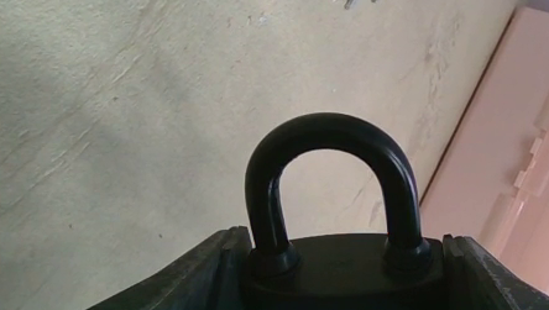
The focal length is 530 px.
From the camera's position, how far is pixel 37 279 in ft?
0.54

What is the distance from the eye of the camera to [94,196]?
0.17 m

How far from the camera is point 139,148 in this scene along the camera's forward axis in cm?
17.5

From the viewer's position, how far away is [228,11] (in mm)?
180

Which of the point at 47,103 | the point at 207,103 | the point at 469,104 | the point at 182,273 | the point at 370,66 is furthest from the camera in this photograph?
the point at 469,104

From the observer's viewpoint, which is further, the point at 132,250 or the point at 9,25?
the point at 132,250

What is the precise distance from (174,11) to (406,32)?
0.700 ft

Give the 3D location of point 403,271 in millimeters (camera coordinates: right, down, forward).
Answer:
(32, 29, 129)

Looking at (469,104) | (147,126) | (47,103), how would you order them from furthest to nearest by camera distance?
1. (469,104)
2. (147,126)
3. (47,103)

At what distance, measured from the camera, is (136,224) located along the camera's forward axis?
0.628 ft

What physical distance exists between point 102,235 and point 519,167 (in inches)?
22.24

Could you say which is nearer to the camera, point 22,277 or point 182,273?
point 182,273

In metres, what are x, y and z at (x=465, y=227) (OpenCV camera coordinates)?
(0.240, 0.092, 0.639)

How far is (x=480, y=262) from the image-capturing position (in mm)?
108

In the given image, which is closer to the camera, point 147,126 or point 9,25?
point 9,25

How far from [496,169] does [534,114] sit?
86 mm

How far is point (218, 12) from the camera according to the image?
176 mm

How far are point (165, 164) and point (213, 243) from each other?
6.5cm

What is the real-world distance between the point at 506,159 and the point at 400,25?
0.38 m

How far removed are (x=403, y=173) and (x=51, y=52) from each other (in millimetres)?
86

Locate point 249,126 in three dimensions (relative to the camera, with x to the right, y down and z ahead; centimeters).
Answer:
(-0.9, -1.2, 22.5)

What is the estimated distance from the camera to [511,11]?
2.148 ft

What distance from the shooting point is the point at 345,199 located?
0.39m
